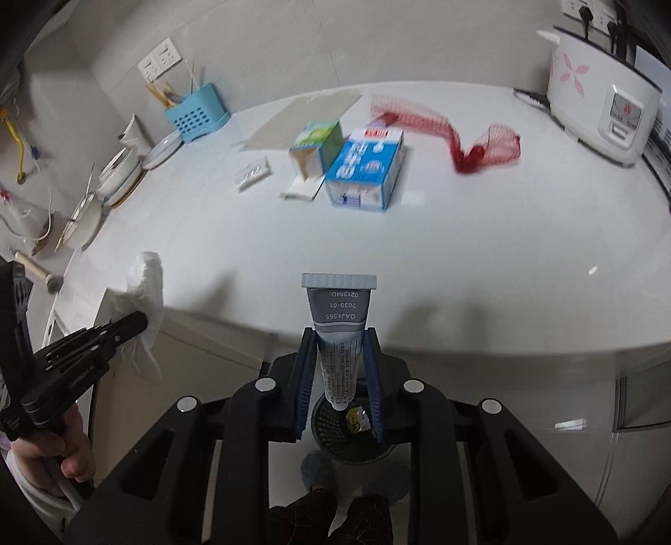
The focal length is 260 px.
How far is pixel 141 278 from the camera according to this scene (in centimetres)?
17.2

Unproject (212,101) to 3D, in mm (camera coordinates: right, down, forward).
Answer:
(-339, -450, 502)

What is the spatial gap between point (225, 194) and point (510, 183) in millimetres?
411

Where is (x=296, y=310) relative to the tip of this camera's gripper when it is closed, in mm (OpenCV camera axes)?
(-44, -2, 113)

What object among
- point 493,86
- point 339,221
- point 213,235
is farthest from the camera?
point 493,86

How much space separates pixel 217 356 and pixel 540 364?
2.785 ft

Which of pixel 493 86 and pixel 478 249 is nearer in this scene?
pixel 478 249

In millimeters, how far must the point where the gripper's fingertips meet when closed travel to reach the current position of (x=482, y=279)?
153

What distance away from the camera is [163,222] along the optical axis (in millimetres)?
399

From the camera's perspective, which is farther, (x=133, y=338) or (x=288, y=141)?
(x=288, y=141)

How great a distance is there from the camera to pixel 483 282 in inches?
8.20

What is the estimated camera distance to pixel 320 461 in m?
0.819

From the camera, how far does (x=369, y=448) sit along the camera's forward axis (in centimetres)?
70.9

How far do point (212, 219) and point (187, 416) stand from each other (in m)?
0.351

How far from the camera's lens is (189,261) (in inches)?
12.56

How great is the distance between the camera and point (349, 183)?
0.251m

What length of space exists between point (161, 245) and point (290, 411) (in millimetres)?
428

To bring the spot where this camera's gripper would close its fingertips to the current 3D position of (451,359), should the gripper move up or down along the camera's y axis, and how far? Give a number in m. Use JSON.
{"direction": "down", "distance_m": 0.034}

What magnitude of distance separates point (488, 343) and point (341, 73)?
1.934 ft

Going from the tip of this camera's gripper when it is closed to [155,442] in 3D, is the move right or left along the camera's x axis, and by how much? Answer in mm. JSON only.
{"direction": "left", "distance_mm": 51}

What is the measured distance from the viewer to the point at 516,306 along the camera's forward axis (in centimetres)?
18.9

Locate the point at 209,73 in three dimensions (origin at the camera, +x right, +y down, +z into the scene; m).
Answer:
(-0.348, -0.526, 0.456)

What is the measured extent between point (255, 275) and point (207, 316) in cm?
7.6

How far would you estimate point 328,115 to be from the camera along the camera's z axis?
42.0cm

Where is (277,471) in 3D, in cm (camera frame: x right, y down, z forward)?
(-28.1, 86.3, 85.6)

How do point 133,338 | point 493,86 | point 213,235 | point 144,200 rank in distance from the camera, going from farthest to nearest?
1. point 144,200
2. point 493,86
3. point 213,235
4. point 133,338

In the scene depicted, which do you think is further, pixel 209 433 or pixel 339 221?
pixel 339 221
